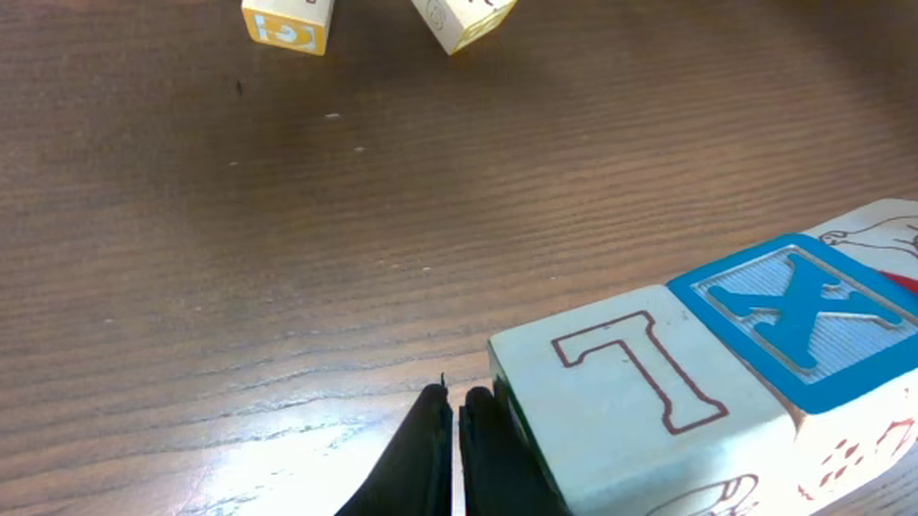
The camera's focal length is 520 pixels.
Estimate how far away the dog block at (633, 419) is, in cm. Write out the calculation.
Real size ~ 3.1 cm
Edges: (535, 450), (757, 380)
Apparent size = sqrt((757 - 535)**2 + (450 - 380)**2) = 233 px
Distance from the camera = focal length * real size / apparent size = 520 * 3.1 / 233 = 6.9 cm
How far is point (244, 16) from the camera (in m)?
0.21
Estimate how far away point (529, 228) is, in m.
0.24
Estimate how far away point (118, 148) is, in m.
0.20
